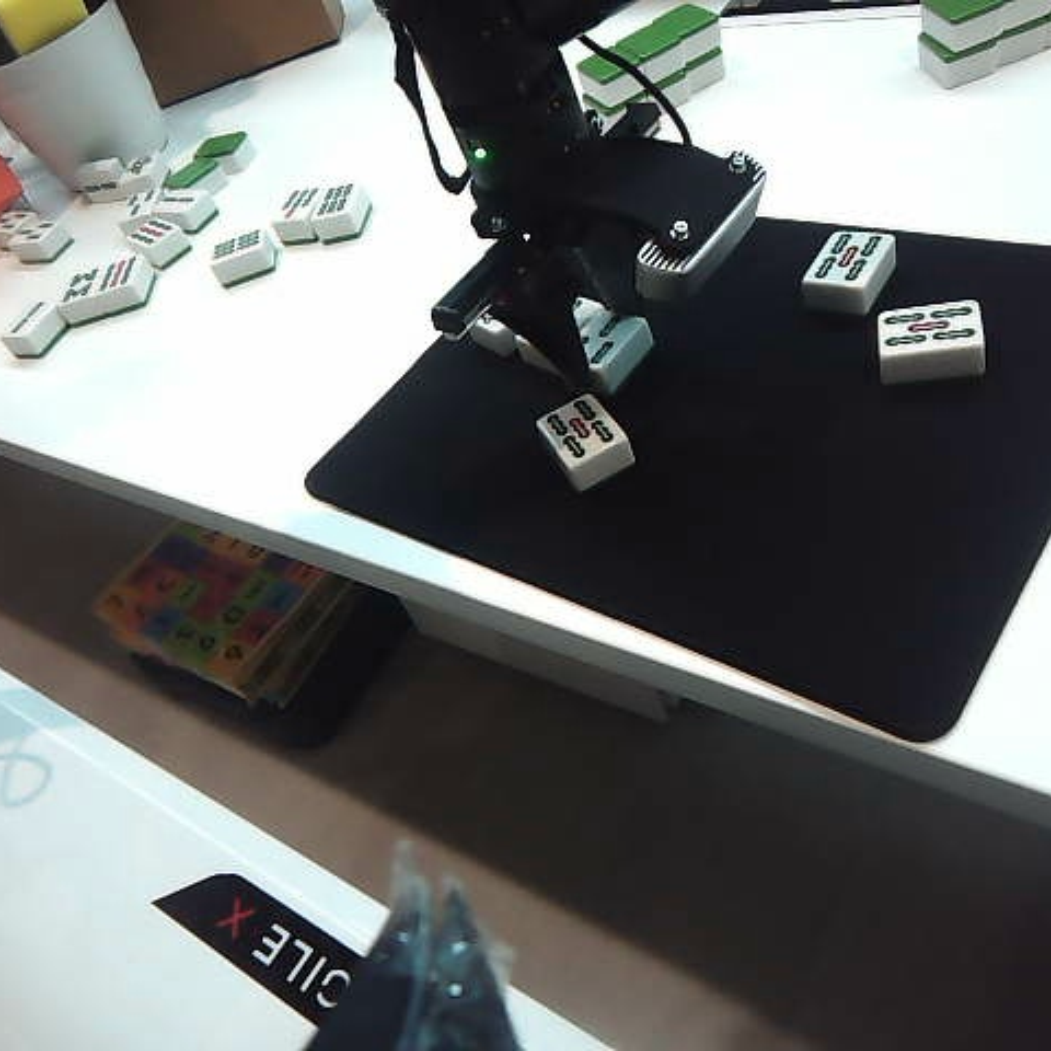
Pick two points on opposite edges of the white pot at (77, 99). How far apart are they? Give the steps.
Actual size ≈ 13.0 cm
Edge pixels: (18, 135), (143, 70)
Apparent size = sqrt((143 - 18)^2 + (135 - 70)^2) = 141 px
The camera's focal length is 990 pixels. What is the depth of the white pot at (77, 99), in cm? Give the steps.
Depth = focal length * actual size / apparent size = 990 * 13.0 / 141 = 91.3 cm
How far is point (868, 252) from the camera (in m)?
0.511
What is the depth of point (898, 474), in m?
0.440
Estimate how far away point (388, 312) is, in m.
0.664
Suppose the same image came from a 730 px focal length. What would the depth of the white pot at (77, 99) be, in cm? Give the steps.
Depth = focal length * actual size / apparent size = 730 * 13.0 / 141 = 67.3 cm
